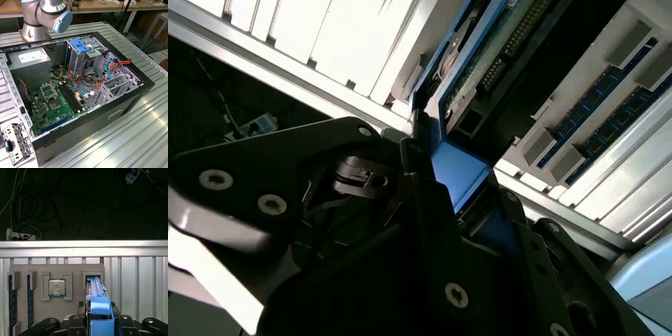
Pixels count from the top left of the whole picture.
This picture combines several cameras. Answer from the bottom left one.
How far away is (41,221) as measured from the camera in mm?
1146

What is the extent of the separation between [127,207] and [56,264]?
3.298ft

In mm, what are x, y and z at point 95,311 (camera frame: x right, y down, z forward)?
(11, 55, 126)

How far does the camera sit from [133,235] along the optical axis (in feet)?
3.697

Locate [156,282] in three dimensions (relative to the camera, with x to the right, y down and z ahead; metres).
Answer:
(0.166, 0.069, 0.307)

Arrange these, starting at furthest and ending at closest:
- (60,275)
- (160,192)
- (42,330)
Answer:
(160,192) > (60,275) > (42,330)

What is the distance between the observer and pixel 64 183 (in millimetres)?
1135

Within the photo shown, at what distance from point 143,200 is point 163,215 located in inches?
8.18

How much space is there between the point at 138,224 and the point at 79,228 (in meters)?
0.487

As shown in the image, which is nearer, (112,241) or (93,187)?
(112,241)

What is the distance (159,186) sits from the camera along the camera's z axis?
1.119 m

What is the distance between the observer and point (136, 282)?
30.8 centimetres

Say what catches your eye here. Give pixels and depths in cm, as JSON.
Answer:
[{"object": "disk", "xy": [100, 309], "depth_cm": 12.6}]

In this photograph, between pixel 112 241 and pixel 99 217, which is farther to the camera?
pixel 99 217

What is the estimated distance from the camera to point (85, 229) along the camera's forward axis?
3.716 feet

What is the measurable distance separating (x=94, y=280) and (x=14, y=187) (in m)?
1.235

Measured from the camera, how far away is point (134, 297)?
30.8cm

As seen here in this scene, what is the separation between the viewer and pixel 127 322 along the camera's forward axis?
0.102m
